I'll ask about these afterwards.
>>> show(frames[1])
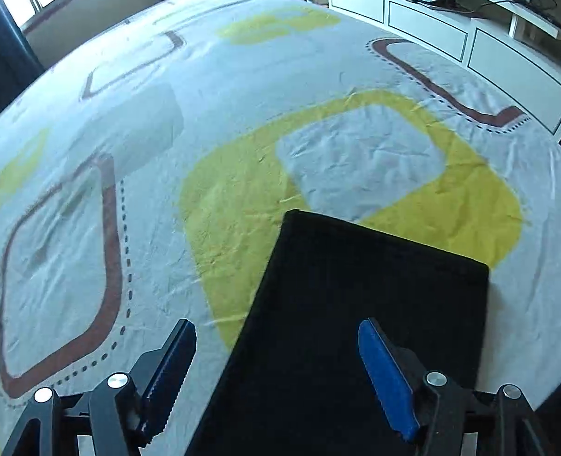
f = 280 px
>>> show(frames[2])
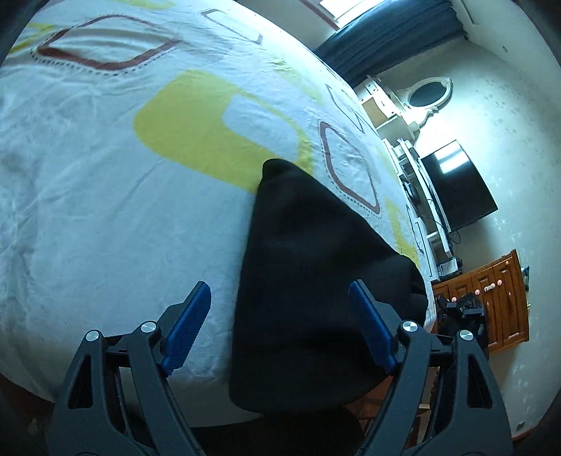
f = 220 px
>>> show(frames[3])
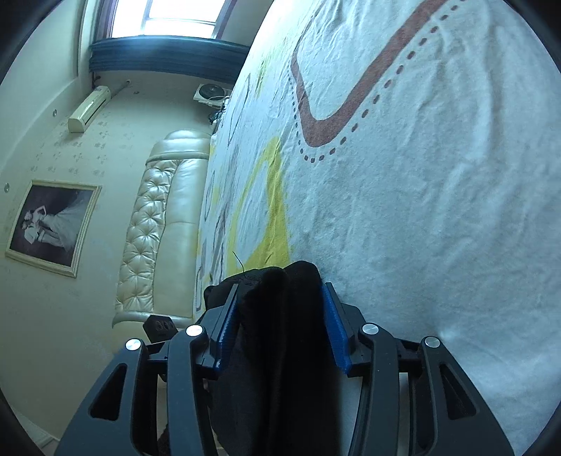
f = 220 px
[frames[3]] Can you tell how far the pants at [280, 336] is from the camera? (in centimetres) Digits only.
10.7
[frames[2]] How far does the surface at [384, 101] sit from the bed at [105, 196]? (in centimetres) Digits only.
274.2
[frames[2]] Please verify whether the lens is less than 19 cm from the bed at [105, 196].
Yes
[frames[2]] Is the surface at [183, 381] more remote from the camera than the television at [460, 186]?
No
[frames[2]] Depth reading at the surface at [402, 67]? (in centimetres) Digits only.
217.2
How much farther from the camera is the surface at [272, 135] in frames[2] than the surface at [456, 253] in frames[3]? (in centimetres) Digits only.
22.7
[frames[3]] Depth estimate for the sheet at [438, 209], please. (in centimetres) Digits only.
6.4
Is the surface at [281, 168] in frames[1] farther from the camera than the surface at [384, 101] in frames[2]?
No
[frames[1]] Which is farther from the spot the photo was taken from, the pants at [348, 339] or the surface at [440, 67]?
surface at [440, 67]
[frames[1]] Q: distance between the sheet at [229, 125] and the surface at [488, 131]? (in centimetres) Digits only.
26.6
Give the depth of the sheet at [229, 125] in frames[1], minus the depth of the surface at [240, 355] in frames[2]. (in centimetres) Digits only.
13.5
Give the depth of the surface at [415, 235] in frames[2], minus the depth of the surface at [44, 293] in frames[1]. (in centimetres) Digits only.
50.6
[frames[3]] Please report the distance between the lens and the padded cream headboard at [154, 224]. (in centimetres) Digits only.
125.9
